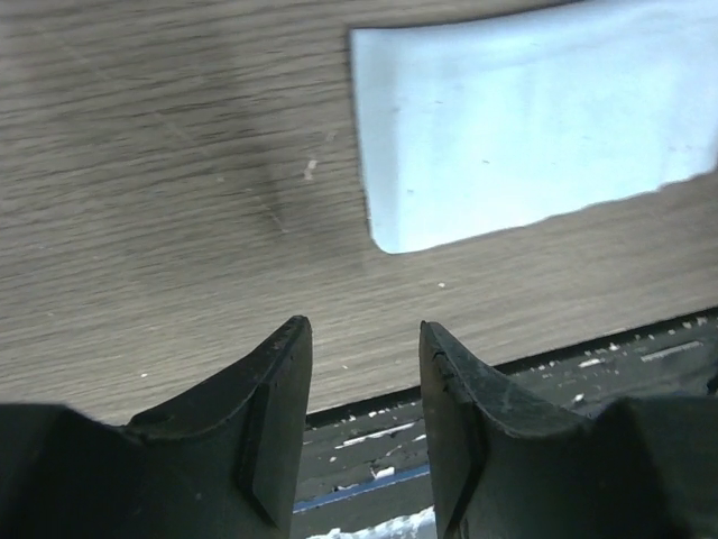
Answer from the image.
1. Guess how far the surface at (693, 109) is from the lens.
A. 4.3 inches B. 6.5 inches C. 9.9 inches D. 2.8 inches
B. 6.5 inches
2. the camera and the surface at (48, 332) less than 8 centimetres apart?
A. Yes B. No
B. No
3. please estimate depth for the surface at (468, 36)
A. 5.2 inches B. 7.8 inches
A. 5.2 inches
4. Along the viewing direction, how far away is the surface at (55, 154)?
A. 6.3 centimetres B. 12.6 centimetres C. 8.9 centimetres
B. 12.6 centimetres
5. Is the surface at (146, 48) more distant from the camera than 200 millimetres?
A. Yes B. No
B. No
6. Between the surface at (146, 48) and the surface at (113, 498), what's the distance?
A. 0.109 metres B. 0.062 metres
A. 0.109 metres
